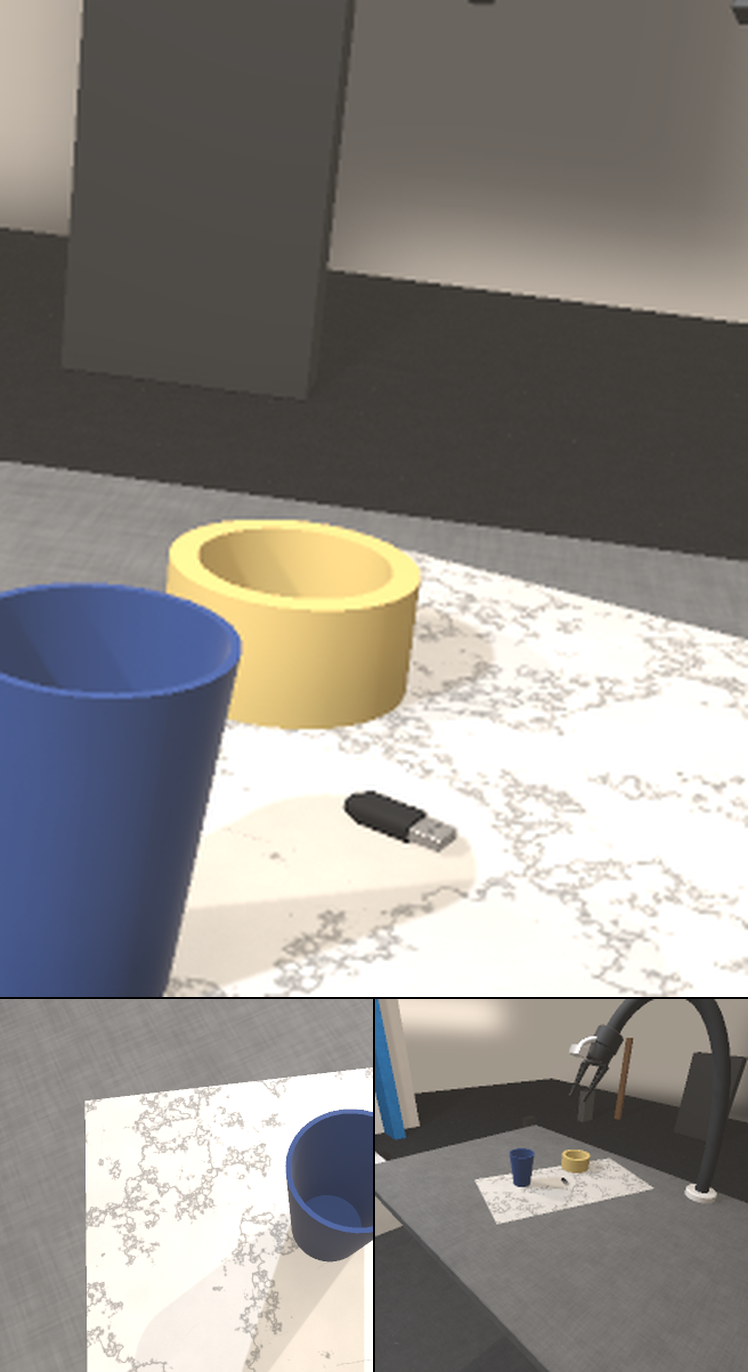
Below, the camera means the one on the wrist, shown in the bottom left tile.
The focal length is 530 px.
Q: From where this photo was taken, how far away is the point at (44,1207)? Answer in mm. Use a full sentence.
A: The point at (44,1207) sits 418 millimetres from the camera.
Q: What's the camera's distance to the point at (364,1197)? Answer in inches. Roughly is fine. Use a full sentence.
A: The depth of the point at (364,1197) is 14 inches.
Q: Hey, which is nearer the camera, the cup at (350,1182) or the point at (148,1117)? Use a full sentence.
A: The nearer to the camera, of the cup at (350,1182) and the point at (148,1117), is the cup at (350,1182).
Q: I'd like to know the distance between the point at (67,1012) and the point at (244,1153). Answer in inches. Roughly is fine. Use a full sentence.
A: The point at (67,1012) and the point at (244,1153) sit about 8 inches from each other.
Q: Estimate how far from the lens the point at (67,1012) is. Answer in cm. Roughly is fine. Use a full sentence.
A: Measured from the camera, the point at (67,1012) is 49 centimetres away.
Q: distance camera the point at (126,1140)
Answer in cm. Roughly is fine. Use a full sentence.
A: The camera is separated from the point at (126,1140) by 43 centimetres.
